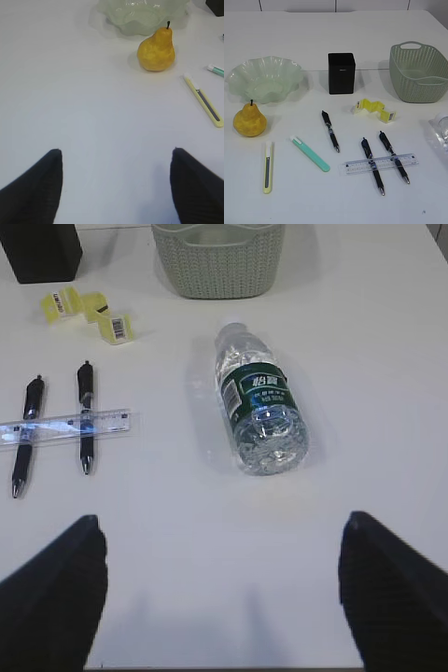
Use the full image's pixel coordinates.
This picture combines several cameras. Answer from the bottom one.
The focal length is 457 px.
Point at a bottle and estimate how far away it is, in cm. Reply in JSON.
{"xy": [260, 402], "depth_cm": 36.9}
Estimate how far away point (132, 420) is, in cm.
44.2
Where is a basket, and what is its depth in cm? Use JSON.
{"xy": [217, 256], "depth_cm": 49.7}
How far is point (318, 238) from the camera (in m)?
0.630
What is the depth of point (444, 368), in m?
0.461
